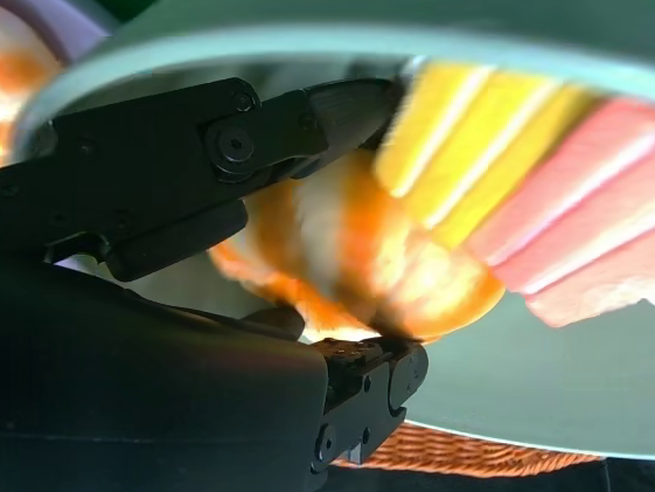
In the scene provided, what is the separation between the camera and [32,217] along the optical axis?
6.5 centimetres

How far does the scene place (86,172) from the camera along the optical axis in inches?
2.71

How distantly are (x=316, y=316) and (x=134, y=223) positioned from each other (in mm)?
66

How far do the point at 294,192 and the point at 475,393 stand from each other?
0.443 ft

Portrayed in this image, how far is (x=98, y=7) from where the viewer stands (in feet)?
0.50

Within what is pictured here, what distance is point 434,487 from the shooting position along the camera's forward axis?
781 mm

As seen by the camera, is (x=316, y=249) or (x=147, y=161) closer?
(x=147, y=161)

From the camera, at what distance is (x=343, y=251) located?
0.12 m

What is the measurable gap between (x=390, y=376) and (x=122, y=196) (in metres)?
0.07

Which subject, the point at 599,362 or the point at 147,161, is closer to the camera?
the point at 147,161

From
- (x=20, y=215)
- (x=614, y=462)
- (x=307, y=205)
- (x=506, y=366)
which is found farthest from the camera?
(x=614, y=462)

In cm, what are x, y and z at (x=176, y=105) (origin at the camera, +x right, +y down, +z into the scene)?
(-2.5, -2.4, 7.7)

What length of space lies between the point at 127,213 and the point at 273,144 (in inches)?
1.10

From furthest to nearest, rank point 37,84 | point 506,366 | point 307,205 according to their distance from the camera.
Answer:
point 506,366 > point 37,84 > point 307,205

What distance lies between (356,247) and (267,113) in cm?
4.9

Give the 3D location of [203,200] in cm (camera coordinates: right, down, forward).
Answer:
(-2.1, -0.8, 7.9)

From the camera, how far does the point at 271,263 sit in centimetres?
12.4

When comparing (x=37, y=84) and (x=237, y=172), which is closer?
(x=237, y=172)

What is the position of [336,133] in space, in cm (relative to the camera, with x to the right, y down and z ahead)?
(0.2, -2.3, 9.5)

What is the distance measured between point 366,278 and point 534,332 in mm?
111

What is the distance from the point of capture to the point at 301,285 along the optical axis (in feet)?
0.41

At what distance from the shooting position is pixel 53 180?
0.07 meters

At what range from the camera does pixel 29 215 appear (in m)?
0.06
